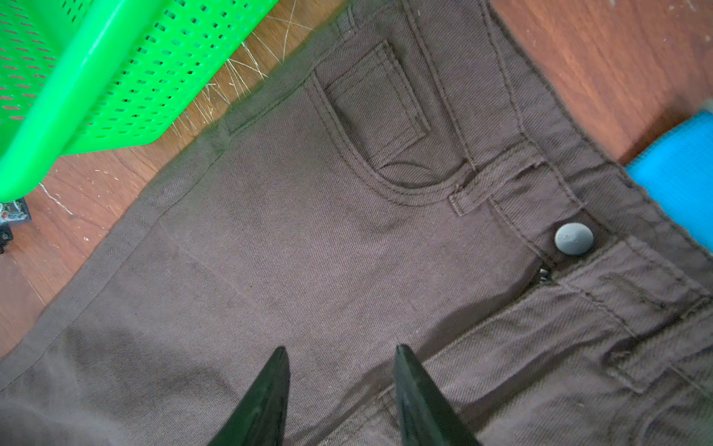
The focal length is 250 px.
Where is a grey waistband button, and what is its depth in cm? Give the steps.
Position in the image: (574, 239)
Edges: (574, 222), (574, 255)
Span in the image = 255 − 222 = 33 px
Physical span ≈ 1.7 cm
Depth = focal length × physical span ÷ span in the image = 250 × 1.7 ÷ 33 = 12.9 cm
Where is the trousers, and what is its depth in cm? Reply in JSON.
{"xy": [308, 251], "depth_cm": 18.9}
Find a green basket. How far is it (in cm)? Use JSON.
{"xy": [77, 77], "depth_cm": 9.6}
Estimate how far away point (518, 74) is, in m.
0.146
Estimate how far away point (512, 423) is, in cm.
13.7
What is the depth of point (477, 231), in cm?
15.2
